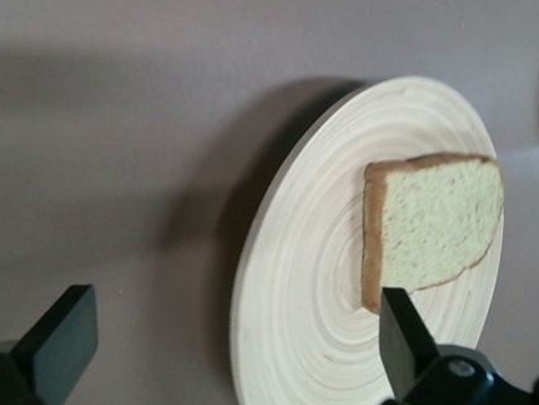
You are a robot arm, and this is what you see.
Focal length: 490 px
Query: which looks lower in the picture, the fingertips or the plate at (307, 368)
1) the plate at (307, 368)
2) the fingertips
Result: 1)
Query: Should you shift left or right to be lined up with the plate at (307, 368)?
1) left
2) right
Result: 2)
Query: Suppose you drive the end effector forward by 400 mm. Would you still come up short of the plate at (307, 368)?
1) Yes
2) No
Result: 2)
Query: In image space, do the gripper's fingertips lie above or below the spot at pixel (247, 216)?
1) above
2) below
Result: 2)
